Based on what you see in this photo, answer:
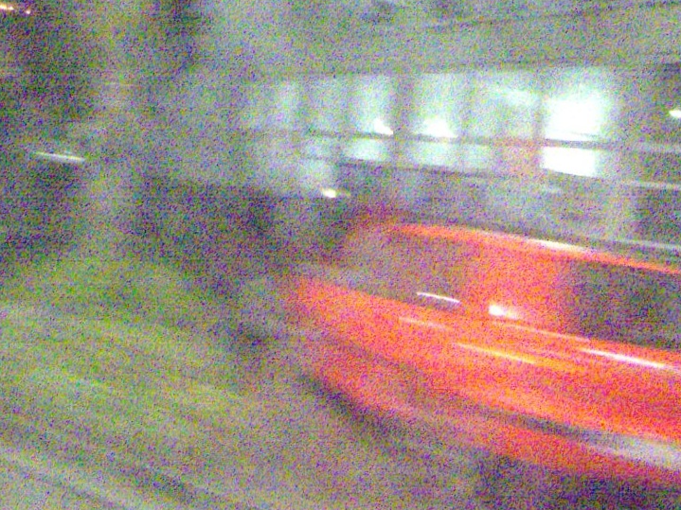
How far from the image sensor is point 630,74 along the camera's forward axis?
49.5ft

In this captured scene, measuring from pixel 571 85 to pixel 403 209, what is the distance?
5.36 metres

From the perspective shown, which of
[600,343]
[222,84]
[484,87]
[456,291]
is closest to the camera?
[600,343]

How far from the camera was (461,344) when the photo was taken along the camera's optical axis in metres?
5.09

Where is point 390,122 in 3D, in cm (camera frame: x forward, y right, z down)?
(1981, 104, -271)

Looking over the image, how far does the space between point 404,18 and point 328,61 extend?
2804 millimetres

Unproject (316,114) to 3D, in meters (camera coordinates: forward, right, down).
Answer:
(22.83, -0.61, -3.33)

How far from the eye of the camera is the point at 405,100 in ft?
64.0

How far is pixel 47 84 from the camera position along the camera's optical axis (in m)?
14.1

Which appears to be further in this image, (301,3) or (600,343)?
(301,3)

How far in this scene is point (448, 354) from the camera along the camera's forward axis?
5.11m

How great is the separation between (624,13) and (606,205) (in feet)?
9.88

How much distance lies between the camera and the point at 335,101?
23.1 m

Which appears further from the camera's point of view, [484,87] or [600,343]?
[484,87]

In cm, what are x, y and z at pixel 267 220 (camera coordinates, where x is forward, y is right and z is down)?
(2042, -162, -73)

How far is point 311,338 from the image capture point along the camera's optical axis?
710 cm

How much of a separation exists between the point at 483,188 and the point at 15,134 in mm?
7806

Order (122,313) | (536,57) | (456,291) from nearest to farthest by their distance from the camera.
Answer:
(456,291)
(122,313)
(536,57)

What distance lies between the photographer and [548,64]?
16594mm

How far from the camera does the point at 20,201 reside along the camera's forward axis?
1546 centimetres

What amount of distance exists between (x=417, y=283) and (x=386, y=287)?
398mm

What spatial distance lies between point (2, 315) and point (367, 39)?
14.3 m
